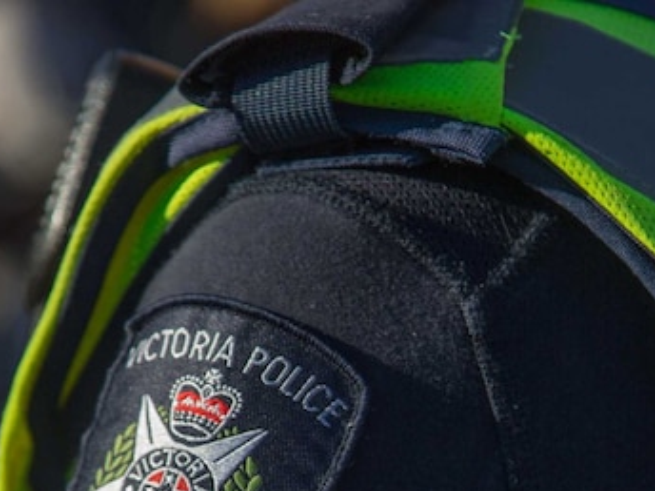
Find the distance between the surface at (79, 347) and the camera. Maybe 90.0 centimeters.
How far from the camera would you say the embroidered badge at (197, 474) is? Maybe 80.8 centimeters.
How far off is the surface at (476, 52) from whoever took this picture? About 84.1 centimeters.
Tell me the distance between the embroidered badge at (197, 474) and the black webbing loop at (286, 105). My estimate is 10.7 centimeters.
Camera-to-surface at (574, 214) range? Somewhere near 82.7 centimeters.
